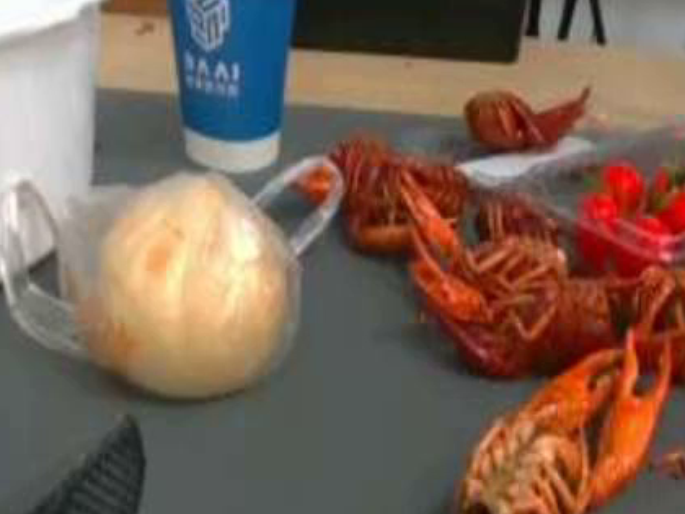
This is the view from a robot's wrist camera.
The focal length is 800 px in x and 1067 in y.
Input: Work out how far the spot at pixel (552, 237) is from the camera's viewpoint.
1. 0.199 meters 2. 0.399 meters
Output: 2
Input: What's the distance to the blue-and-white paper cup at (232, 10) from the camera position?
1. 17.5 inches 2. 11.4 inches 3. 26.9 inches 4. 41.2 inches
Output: 1
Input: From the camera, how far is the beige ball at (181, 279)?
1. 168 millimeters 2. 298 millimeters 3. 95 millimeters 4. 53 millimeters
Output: 2
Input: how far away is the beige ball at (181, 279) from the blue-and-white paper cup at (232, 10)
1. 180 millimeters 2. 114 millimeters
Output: 1
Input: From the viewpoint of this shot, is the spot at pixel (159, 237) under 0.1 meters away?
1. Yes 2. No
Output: 2
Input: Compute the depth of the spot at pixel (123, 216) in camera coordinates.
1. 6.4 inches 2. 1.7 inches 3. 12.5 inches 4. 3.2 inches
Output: 3
